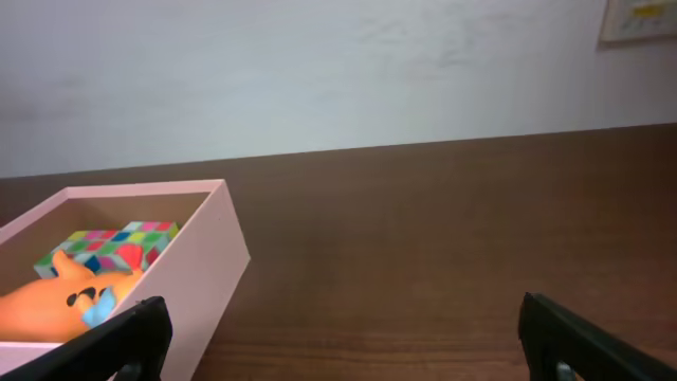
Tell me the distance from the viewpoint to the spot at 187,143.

Estimated at 65 cm.

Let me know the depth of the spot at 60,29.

57 cm, roughly.

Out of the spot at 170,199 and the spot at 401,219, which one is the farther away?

The spot at 401,219 is further.

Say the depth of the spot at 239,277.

36 cm, roughly.

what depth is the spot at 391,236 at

Close to 39 cm.

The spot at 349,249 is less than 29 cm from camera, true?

no

